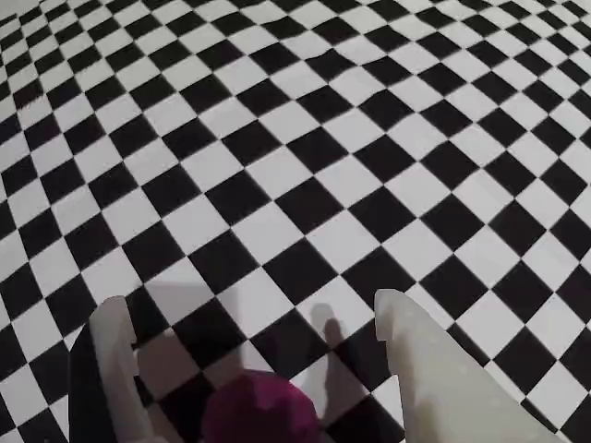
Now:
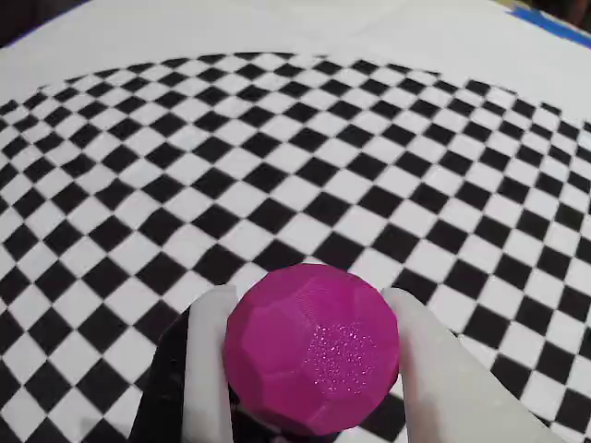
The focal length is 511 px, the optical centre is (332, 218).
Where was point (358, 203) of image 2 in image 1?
[581, 135]
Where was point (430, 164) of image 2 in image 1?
out of view
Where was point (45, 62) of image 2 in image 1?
out of view
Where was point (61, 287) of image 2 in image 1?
[256, 152]
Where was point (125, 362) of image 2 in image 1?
[330, 250]
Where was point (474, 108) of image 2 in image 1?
out of view
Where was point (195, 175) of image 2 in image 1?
[422, 65]
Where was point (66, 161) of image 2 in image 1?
[268, 21]
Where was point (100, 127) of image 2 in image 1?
out of view
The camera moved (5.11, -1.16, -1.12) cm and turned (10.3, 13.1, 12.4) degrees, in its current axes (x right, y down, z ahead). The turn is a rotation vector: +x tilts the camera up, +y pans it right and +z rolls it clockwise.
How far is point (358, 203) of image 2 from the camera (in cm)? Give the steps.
In image 1: (581, 135)
Lens distortion: too large to triangulate
Depth ≈ 26.7 cm
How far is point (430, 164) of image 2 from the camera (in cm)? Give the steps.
In image 1: out of view, so can't triangulate
Depth ≈ 29.6 cm
